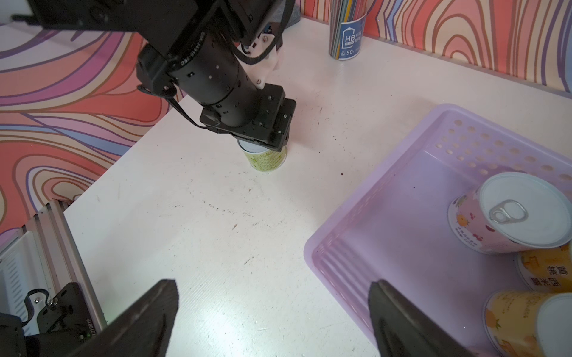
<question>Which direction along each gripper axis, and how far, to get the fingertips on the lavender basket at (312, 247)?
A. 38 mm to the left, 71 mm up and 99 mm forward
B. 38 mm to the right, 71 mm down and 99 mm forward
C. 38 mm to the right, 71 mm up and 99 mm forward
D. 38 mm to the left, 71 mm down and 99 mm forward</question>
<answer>B</answer>
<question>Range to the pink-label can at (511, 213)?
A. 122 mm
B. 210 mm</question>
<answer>B</answer>
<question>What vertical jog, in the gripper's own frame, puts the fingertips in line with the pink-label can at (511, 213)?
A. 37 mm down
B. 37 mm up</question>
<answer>A</answer>
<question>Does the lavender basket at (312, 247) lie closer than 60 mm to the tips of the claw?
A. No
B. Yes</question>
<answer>A</answer>
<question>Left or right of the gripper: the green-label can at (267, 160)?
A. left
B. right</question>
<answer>A</answer>
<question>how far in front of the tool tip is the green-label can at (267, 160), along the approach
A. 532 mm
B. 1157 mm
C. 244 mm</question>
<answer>C</answer>
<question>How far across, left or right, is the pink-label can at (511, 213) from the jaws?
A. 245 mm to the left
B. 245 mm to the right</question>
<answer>B</answer>
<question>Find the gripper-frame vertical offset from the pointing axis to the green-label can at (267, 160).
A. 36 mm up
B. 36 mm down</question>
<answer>B</answer>
